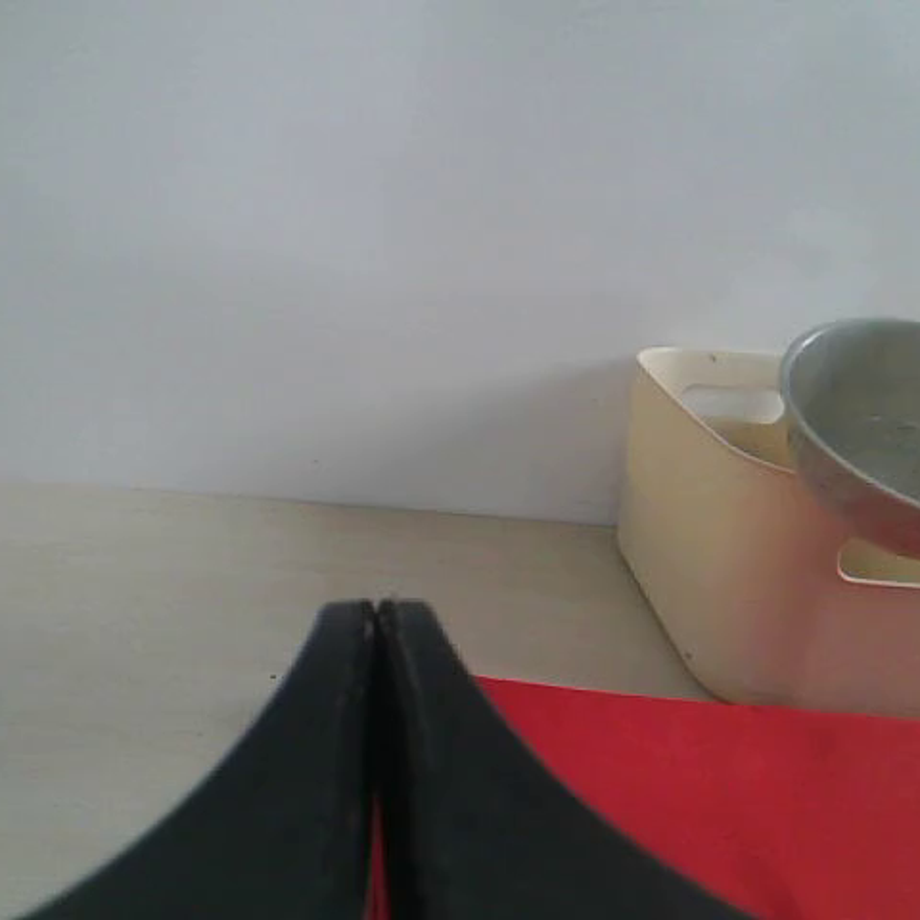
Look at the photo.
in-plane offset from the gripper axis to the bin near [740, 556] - Right by 0.192 meters and down by 0.172 meters.
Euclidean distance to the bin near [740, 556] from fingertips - 0.428 meters.
